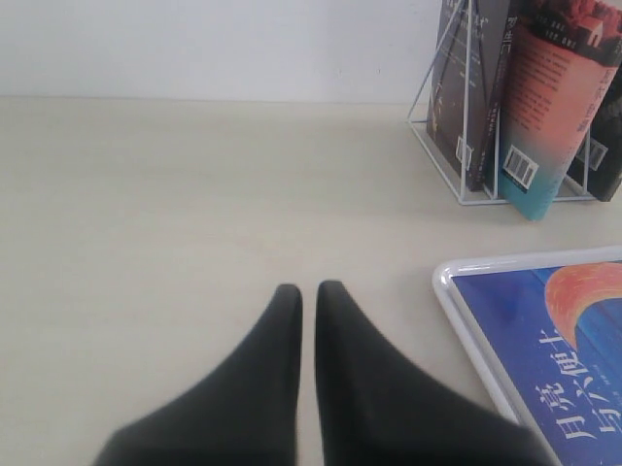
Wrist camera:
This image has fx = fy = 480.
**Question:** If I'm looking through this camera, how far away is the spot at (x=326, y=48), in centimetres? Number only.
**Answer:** 63.7

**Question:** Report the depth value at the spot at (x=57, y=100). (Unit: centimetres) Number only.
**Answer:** 65.1

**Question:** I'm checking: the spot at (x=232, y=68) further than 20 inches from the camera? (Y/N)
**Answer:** Y.

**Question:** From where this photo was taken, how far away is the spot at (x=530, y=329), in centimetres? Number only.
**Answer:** 34.1

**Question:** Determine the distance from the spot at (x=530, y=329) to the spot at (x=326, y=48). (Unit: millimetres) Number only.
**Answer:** 443

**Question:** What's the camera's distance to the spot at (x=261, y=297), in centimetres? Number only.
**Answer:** 37.6

